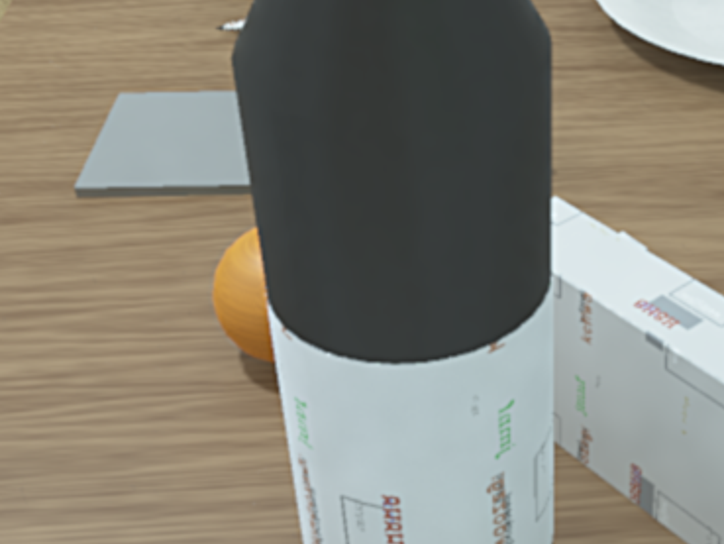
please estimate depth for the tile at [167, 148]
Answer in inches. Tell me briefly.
Maybe 30.9 in.
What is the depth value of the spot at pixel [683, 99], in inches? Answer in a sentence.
It's 31.5 in away.
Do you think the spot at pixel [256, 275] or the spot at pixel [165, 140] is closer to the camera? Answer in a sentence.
The spot at pixel [256, 275] is closest.
